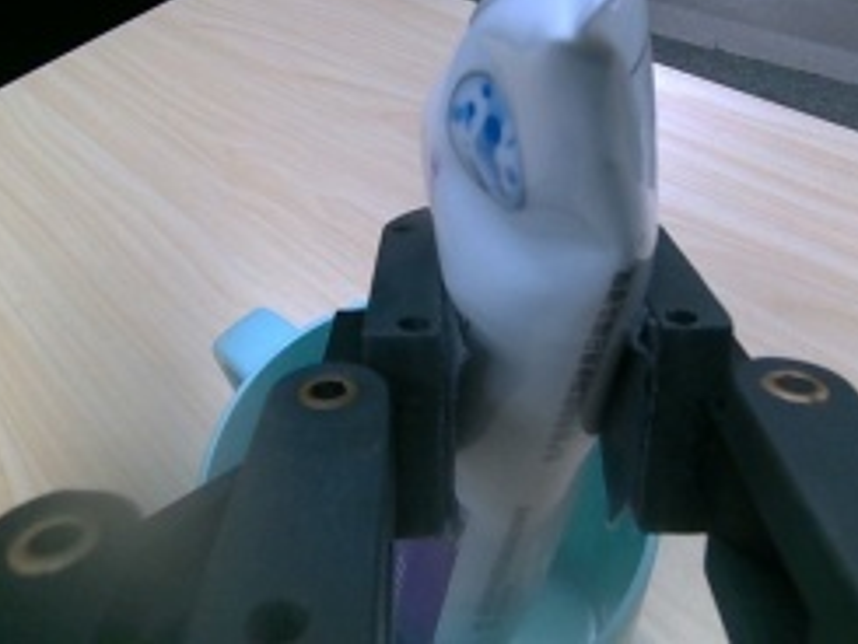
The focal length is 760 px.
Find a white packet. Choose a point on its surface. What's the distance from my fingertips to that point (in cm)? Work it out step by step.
Where the fingertips would meet: at (507, 267), depth: about 11.2 cm
White packet: at (537, 113), depth: about 6.9 cm
Ahead = object depth - fingertip depth = 6.9 - 11.2 = -4.3 cm
Right of the fingertips: about -0.1 cm
Down from the fingertips: about -1.6 cm
Straight-line distance = sqrt(ahead^2 + right^2 + down^2) = sqrt((-4.3)^2 + (-0.1)^2 + (-1.6)^2) = 4.6 cm
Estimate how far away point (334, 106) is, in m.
0.407
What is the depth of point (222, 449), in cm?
15.0
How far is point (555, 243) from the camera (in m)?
0.075
